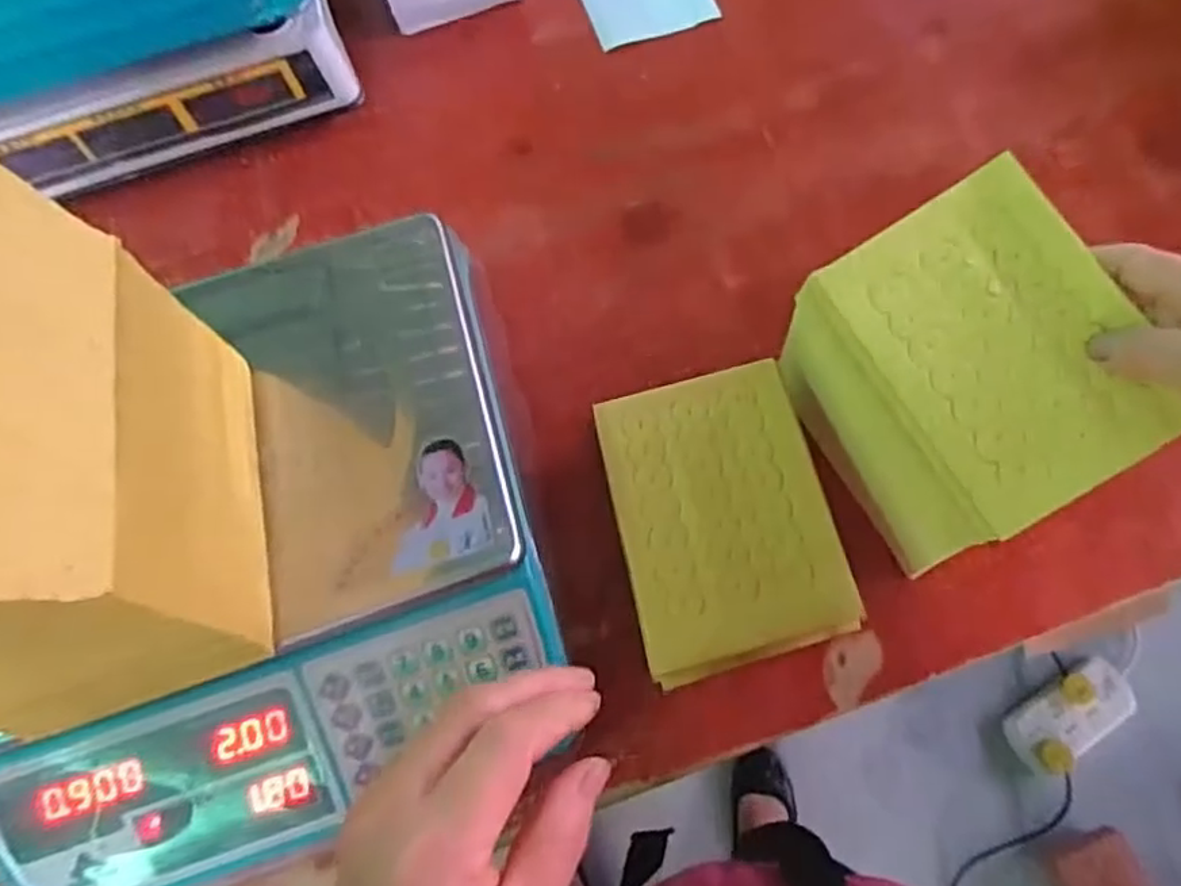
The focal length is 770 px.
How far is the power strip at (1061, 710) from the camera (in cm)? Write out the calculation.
Opposite edges: (1017, 759), (1127, 678)
Actual span ~ 21.7 cm
Span in pixels = sqrt((1127 - 1017)**2 + (759 - 678)**2) = 137 px
Distance from the camera = focal length * actual span / span in pixels = 770 * 21.7 / 137 = 122.0 cm
